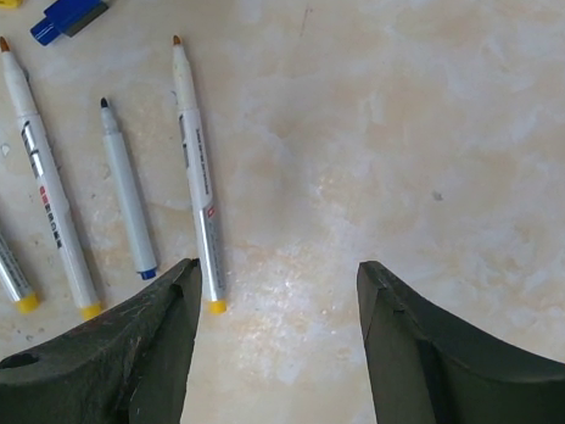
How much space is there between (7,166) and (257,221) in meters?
0.12

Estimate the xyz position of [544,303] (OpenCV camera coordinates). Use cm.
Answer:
(14.5, 5.1, 26.0)

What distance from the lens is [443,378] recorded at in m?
0.07

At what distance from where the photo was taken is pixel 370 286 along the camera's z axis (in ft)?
0.41

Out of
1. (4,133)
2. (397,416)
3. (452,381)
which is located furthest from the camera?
(4,133)

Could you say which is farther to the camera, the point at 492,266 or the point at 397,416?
the point at 492,266

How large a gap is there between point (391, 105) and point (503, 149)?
6.4cm

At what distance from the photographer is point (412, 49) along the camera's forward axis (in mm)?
229

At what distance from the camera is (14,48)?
0.22m

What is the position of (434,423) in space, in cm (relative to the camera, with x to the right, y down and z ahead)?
(2.4, 3.4, 7.7)

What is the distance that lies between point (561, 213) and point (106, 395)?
253 mm

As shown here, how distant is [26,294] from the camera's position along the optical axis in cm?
23.0

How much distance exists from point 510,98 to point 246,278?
0.533 ft

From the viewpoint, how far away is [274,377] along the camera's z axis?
0.26 metres

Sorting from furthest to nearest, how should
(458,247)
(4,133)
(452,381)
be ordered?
1. (458,247)
2. (4,133)
3. (452,381)

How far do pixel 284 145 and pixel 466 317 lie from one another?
0.447 ft

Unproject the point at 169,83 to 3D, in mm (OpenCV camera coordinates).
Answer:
(-53, -60, 224)

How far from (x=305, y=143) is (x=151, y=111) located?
2.94 inches

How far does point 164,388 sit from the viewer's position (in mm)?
105

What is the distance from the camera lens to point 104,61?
0.22 metres

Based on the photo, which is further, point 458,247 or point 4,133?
point 458,247

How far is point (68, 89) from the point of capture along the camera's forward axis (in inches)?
8.71

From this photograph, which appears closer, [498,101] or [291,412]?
[498,101]
